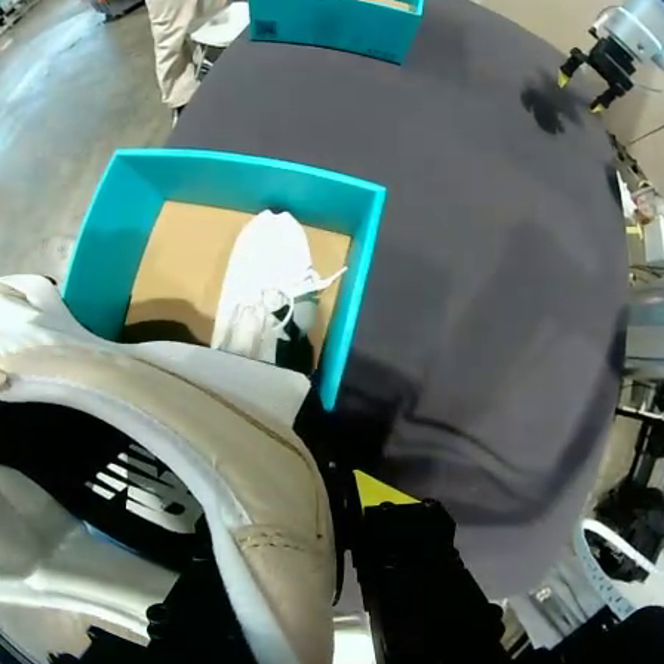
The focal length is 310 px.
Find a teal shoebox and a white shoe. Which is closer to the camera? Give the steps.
Teal shoebox: at (166, 211), depth ≈ 36.9 cm
White shoe: at (271, 277), depth ≈ 30.8 cm
Compare the depths: 30.8 < 36.9
Closer to the camera: white shoe
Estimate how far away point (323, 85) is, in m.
0.39
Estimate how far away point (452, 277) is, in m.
0.41
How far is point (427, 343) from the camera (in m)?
0.41
